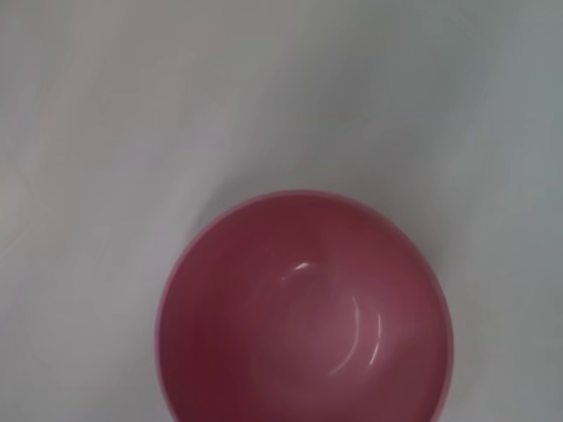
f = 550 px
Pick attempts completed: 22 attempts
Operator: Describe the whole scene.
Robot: A glossy pinkish-red bowl sits on a plain, greyish-white surface, viewed from above. It looks empty, with a few light reflections inside it, and its lower edge is cut off by the frame. Nothing else stands out around it.
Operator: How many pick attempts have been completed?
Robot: 22 attempts have been completed.
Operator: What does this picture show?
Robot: It shows a round, pinkish-red bowl seen from above on a pale surface.
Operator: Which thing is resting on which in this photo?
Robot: The bowl is resting on the pale surface.
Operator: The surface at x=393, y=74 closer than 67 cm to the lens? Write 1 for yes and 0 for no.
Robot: 1
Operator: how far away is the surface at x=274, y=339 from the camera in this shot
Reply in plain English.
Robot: The surface at x=274, y=339 sits 33.3 cm from the camera.
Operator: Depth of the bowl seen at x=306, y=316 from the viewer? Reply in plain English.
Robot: The camera is separated from the bowl seen at x=306, y=316 by 33.2 cm.
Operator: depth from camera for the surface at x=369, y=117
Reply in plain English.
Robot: The surface at x=369, y=117 lies at roughly 34.5 cm from the camera.
